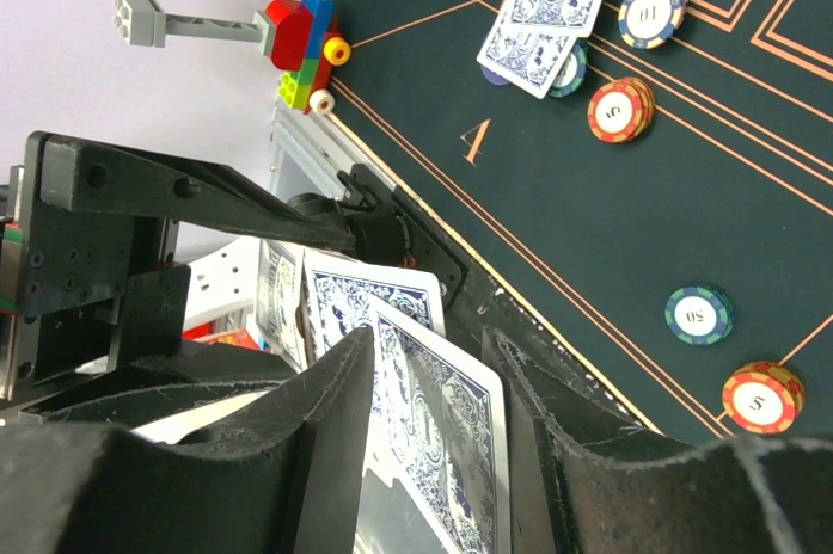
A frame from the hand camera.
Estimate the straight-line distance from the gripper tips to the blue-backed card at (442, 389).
0.4in
